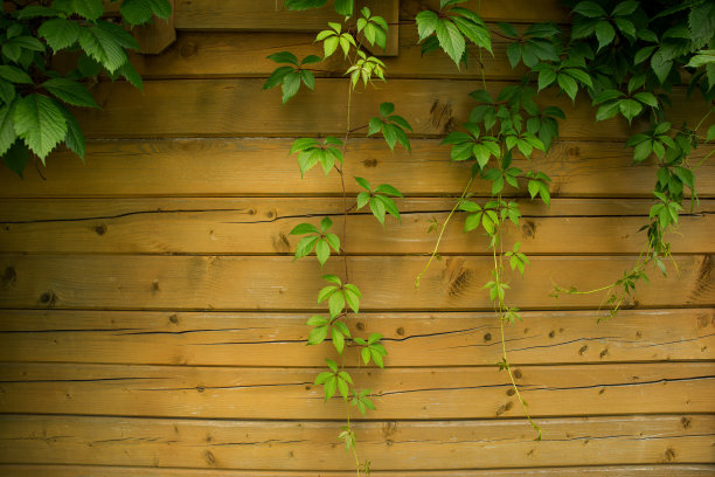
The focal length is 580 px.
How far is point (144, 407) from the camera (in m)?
1.602
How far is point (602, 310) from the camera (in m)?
1.598
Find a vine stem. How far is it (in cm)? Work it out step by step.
Pixel: (501, 320)
Endpoints: (497, 196), (536, 440)
Size in the image = √((536 − 497)² + (440 − 196)²) = 247 px
Actual size ≈ 66.9 cm
Distance from the camera = focal length × actual size / size in the image = 580 × 66.9 / 247 = 157.1 cm
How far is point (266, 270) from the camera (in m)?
1.547
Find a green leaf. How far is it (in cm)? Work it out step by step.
Pixel: (40, 124)
Endpoints: (29, 95), (49, 152)
Size in the image = √((49 − 29)² + (152 − 95)²) = 60 px
Actual size ≈ 12.5 cm
Distance from the camera = focal length × actual size / size in the image = 580 × 12.5 / 60 = 120.8 cm
